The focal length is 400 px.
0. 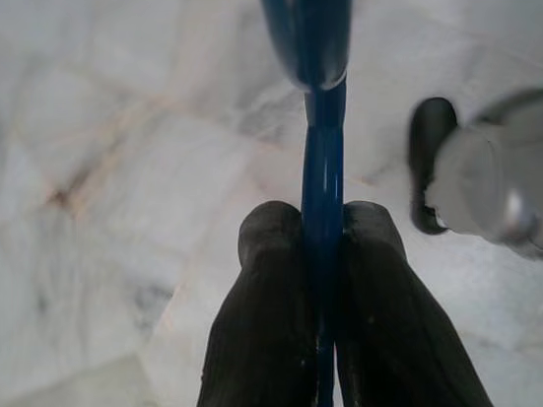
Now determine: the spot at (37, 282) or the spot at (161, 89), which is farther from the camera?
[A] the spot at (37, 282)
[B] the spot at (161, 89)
[A]
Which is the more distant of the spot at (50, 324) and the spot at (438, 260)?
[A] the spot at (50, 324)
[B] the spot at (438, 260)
[A]
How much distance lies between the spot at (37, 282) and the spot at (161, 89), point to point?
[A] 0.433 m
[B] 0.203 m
[A]
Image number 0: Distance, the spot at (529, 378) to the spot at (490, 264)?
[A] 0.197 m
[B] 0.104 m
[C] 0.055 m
[A]
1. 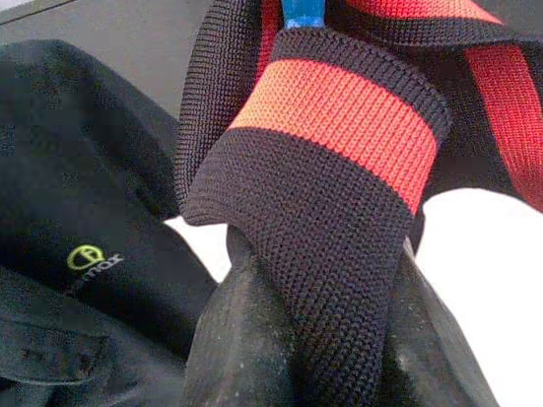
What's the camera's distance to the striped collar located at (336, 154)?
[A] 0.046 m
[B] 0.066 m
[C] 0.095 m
[B]
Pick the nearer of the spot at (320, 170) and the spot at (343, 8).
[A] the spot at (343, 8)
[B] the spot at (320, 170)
[B]
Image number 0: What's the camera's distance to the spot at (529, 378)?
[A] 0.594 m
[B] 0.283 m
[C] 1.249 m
[A]
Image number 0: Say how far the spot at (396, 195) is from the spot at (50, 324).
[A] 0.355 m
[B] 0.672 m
[B]
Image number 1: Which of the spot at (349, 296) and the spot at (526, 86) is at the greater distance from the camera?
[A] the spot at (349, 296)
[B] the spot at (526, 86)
[B]
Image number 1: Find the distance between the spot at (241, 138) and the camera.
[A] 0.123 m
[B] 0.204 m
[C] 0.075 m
[C]
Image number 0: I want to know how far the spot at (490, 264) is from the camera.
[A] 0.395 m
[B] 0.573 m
[B]
